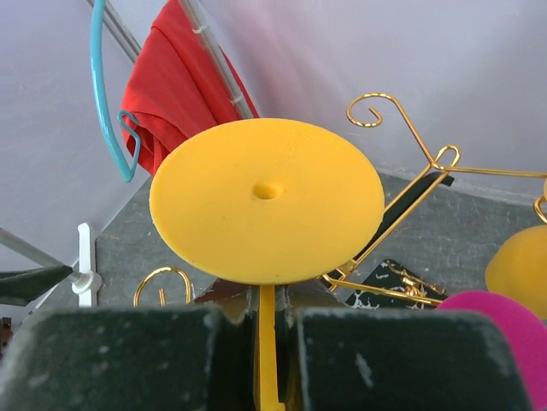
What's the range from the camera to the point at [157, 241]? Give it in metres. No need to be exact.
0.77 m
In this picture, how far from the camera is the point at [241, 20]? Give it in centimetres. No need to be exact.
54 cm
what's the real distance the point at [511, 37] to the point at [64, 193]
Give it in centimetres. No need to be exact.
92 cm
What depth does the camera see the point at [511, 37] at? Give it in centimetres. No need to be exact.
36 cm
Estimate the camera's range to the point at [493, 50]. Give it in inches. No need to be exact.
15 in
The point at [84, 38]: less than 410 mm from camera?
No
